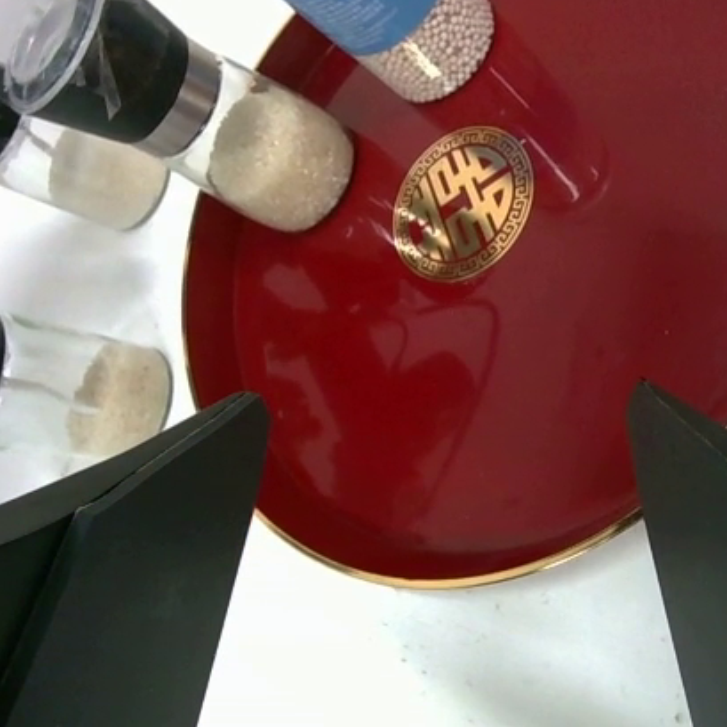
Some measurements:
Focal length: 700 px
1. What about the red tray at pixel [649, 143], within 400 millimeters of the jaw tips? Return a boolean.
True
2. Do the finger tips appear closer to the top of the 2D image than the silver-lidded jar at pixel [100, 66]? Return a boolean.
False
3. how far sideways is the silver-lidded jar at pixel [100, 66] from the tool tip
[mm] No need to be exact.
Left: 119 millimeters
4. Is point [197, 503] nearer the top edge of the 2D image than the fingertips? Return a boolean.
False
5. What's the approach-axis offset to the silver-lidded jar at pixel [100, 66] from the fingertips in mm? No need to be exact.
135 millimeters
